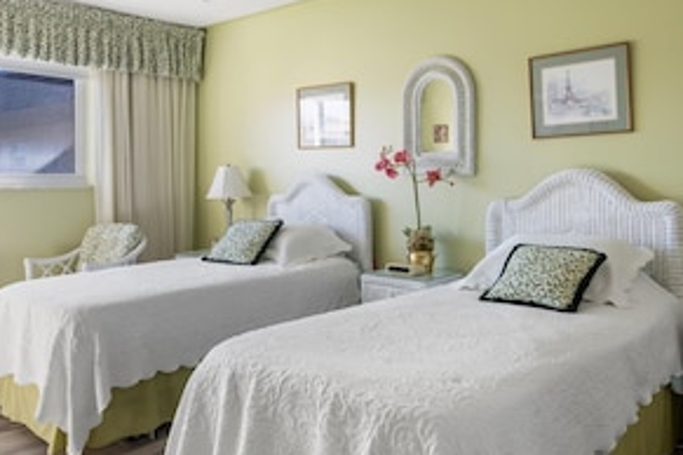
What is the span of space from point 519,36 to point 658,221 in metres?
1.27

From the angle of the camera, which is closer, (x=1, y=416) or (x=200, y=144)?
(x=1, y=416)

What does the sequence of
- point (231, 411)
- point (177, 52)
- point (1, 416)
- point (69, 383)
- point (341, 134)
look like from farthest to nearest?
point (177, 52) > point (341, 134) > point (1, 416) > point (69, 383) > point (231, 411)

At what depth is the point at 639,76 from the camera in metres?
2.97

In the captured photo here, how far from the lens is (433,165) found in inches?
149

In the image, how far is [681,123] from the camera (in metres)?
2.87

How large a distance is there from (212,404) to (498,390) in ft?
2.99

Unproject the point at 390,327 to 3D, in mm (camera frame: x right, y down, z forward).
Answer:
(187, 356, 2318)

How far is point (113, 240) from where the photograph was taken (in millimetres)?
4505

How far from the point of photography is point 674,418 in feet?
9.19

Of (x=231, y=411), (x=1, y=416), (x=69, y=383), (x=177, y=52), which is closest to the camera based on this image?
(x=231, y=411)

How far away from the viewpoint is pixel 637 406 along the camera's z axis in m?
2.23

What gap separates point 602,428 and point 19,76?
14.7 ft

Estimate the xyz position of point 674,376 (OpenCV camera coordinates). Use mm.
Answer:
(1386, 606, 2584)

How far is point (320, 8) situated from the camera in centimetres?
434

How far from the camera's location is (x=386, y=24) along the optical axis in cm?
397

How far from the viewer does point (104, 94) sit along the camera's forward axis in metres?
4.72

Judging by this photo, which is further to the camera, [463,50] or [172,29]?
[172,29]

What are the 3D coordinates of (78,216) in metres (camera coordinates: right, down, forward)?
(-1.99, -0.10, 4.82)

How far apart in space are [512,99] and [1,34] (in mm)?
3370

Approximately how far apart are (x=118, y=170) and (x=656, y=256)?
3.77 m

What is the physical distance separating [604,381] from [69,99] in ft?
14.4
